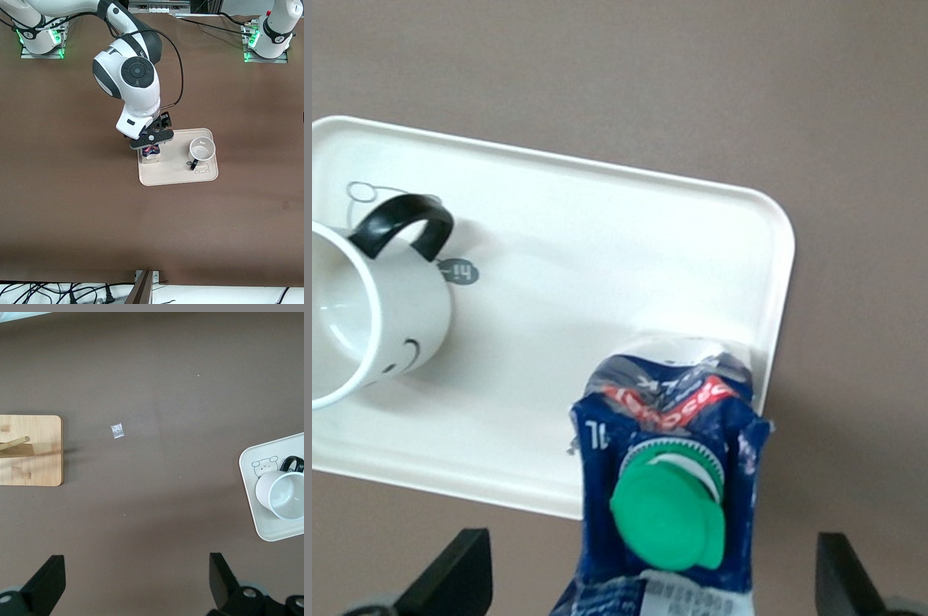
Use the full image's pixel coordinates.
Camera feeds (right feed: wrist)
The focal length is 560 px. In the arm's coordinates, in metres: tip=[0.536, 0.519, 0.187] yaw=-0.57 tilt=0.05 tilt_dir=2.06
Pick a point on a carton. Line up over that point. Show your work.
Carton: at (671, 502)
Spot straight below the gripper: (659, 546)
Error right in the picture: about 0.004 m
Error up in the picture: about 0.016 m
Picture right, in the arm's axes = (cos(yaw), sin(yaw)) = (cos(-0.57), sin(-0.57)) = (0.842, -0.540)
Picture up, in the arm's axes = (-sin(yaw), cos(yaw)) = (0.540, 0.842)
Move = error right * picture right + error up * picture up = 0.004 * (0.842, -0.540) + 0.016 * (0.540, 0.842) = (0.012, 0.011) m
New position = tip + move = (0.536, 0.519) + (0.012, 0.011) = (0.548, 0.530) m
Length of the move = sqrt(0.012^2 + 0.011^2) = 0.016 m
Lined up before the move (within 0.02 m)? 0.016 < 0.02, so yes
